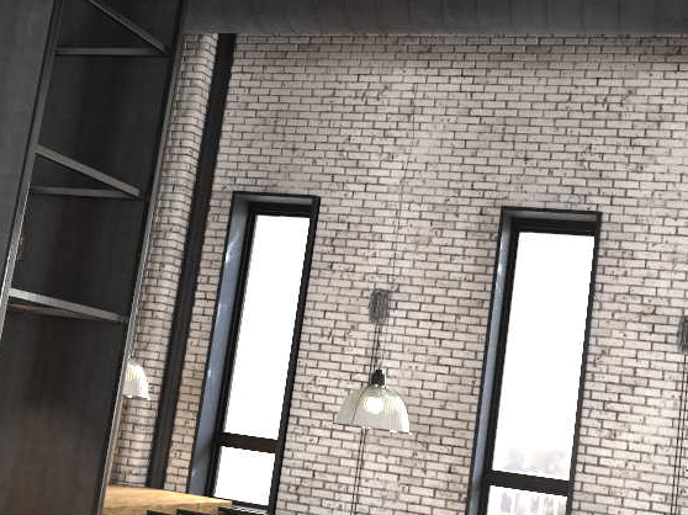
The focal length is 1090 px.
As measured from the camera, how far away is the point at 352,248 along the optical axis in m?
9.15

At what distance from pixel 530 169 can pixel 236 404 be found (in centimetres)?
328

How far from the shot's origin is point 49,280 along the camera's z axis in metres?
5.73

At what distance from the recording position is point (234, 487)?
947cm

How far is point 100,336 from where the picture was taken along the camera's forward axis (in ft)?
18.2

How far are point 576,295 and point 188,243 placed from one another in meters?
3.39

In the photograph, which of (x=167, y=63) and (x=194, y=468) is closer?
(x=167, y=63)

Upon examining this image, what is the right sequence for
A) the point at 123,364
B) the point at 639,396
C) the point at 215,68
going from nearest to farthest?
the point at 123,364 → the point at 639,396 → the point at 215,68

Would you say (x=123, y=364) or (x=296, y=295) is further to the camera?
(x=296, y=295)

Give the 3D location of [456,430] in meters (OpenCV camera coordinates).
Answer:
(0.88, 1.36, 8.51)

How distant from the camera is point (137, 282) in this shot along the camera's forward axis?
5490mm

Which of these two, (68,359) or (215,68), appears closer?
(68,359)

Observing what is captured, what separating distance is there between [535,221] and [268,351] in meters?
2.60

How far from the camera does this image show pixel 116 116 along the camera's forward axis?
18.9 ft

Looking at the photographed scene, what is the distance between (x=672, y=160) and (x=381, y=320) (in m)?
2.62

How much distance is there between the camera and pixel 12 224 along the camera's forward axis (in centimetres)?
464

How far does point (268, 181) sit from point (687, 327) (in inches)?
149

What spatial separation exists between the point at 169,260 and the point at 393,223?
197cm

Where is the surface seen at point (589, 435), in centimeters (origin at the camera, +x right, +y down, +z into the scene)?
(185, 134, 812)

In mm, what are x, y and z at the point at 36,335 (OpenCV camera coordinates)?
(-1569, 401, 5692)

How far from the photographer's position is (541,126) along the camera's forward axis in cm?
873

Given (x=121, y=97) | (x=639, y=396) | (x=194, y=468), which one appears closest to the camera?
(x=121, y=97)

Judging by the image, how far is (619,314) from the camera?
8.22 meters
